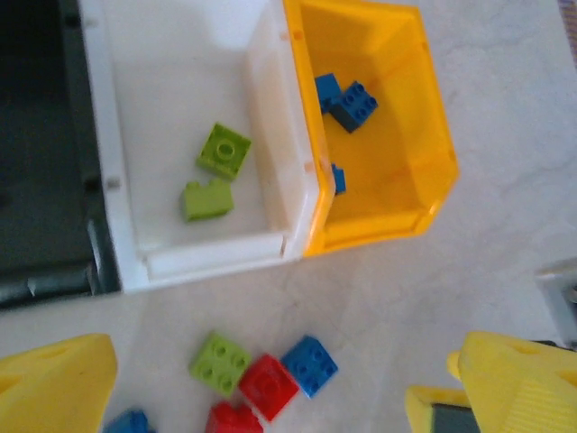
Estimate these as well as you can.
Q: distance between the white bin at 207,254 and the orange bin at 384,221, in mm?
139
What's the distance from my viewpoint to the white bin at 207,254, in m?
0.227
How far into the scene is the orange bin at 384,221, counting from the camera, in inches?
10.9
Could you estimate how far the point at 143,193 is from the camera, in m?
0.255
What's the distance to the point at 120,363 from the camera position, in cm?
23.7
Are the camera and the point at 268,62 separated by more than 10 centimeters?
yes
